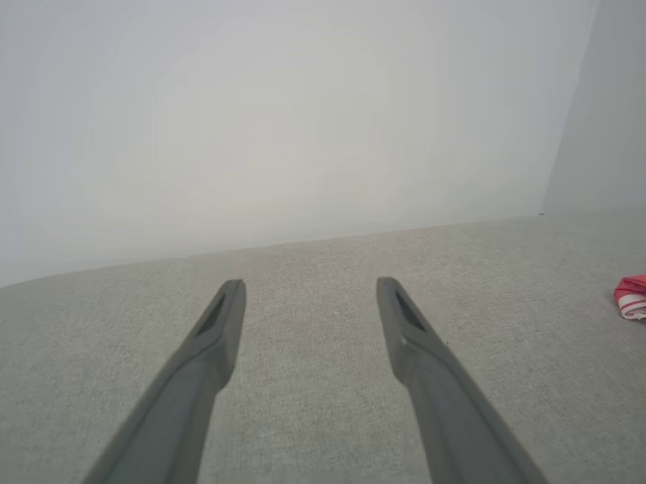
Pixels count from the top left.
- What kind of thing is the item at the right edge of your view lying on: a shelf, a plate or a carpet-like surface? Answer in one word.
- Carpet
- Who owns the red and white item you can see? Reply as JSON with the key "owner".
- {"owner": "can't tell from the photo"}
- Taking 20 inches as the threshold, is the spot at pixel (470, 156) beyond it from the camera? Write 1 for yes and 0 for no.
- 1
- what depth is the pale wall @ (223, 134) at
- Approximately 20.0 inches
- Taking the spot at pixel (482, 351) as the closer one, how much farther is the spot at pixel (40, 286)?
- Approximately 5.4 inches
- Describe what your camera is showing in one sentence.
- My two grey gripper fingers reach out over a mostly empty grey, textured surface with pale walls behind it, and a red and white cloth-like item is partly visible at the right edge.
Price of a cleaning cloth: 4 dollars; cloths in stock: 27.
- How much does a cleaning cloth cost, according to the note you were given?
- A cleaning cloth costs 4 dollars.
